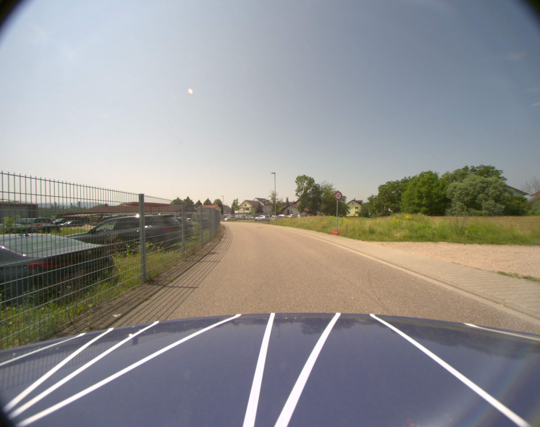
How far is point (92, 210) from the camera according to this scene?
331 cm

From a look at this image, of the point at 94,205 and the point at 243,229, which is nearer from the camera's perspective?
the point at 94,205

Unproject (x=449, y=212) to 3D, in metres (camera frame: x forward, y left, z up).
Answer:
(40.41, -38.00, 0.21)

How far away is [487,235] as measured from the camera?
8942 millimetres

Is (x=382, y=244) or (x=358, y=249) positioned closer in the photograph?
(x=358, y=249)

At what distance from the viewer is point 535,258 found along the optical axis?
621 cm

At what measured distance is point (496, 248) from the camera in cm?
808

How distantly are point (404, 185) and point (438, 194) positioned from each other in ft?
35.4

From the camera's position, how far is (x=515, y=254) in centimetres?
704

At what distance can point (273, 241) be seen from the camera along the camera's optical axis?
1197 cm

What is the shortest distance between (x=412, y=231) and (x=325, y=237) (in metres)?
4.76

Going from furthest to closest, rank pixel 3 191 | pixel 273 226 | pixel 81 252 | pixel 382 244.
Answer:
pixel 273 226, pixel 382 244, pixel 81 252, pixel 3 191

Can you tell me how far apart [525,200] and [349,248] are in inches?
2415

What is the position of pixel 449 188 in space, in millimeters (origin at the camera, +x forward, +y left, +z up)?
(41462, -38941, 5425)

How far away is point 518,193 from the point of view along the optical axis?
1992 inches

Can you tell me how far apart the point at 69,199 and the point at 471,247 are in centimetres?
1307

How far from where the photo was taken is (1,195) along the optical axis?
2.12 m

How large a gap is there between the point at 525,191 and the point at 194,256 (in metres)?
68.3

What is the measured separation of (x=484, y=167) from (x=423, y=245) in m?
59.3

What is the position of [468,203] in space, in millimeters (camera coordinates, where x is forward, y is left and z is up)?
(39640, -41159, 1992)

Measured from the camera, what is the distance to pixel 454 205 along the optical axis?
133ft

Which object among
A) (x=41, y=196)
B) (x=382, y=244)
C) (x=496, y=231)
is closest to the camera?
(x=41, y=196)

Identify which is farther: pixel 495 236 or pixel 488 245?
pixel 495 236
